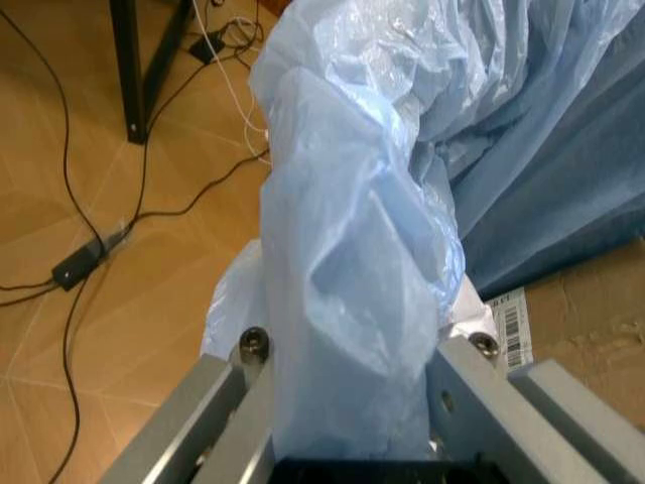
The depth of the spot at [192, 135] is 1256 mm.
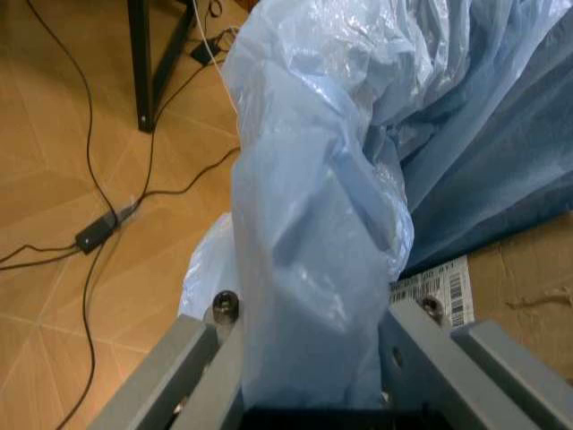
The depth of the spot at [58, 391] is 755 mm.
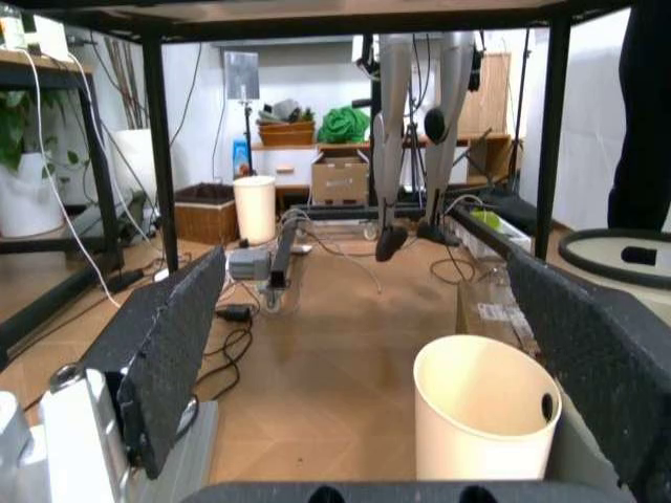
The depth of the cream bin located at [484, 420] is 661 mm.
